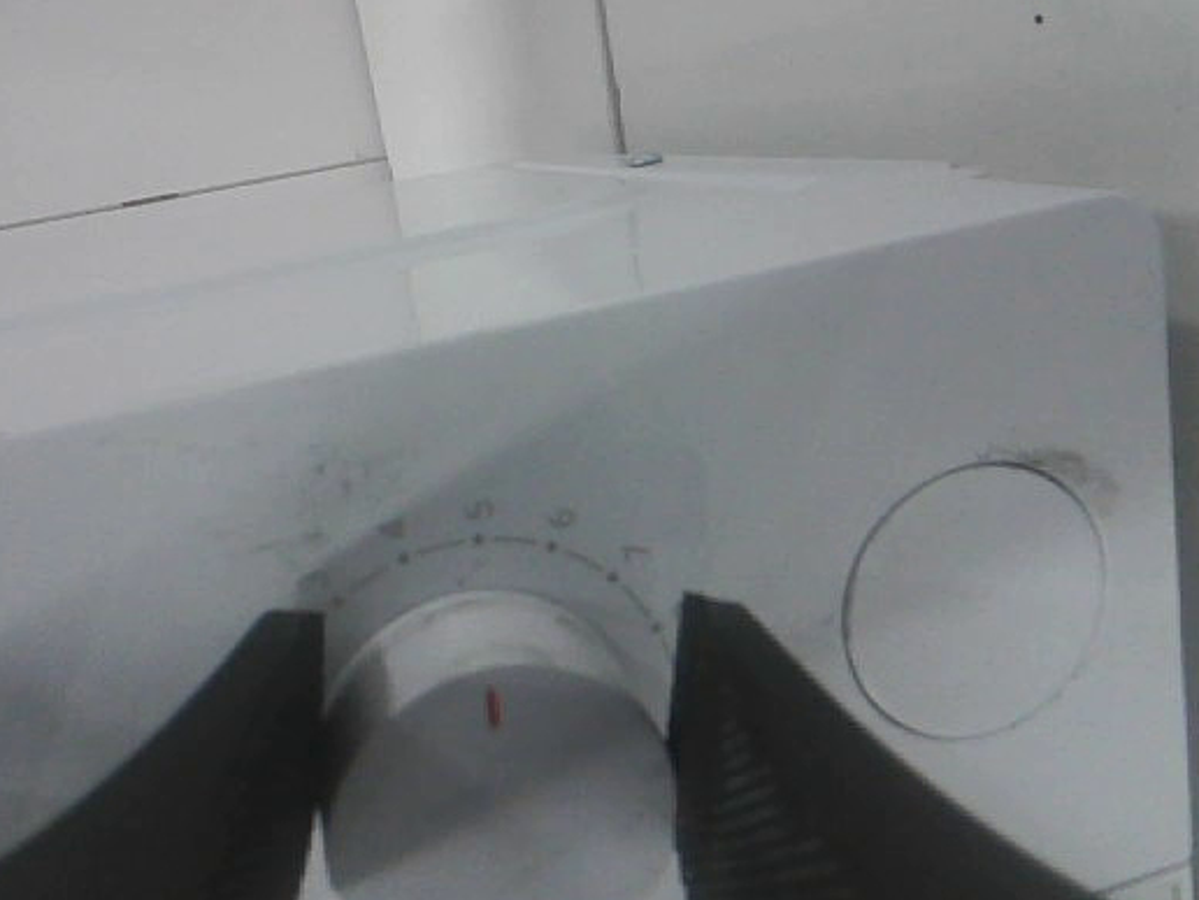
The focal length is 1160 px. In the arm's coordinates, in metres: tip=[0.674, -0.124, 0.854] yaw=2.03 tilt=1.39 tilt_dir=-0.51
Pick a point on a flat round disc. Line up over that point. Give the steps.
Flat round disc: pixel (972, 598)
Where the gripper would land: (497, 699)
Error right in the picture ≈ -0.004 m
Error up in the picture ≈ -0.010 m (as if seen from straight overhead; perspective puts the point's pixel above the landing spot)
Picture right, in the arm's axes = (cos(yaw), sin(yaw)) = (cos(2.03), sin(2.03)) = (-0.443, 0.896)
Picture up, in the arm's axes = (-sin(yaw), cos(yaw)) = (-0.896, -0.443)
Move = error right × picture right + error up × picture up = -0.004 × (-0.443, 0.896) + (-0.010) × (-0.896, -0.443) = (0.011, 0.001) m
New position = tip + move = (0.674, -0.124) + (0.011, 0.001) = (0.685, -0.123) m
Length of the move = √(0.011² + 0.001²) = 0.011 m
Lined up before the move (within 0.02 m)? 0.011 < 0.02, so yes
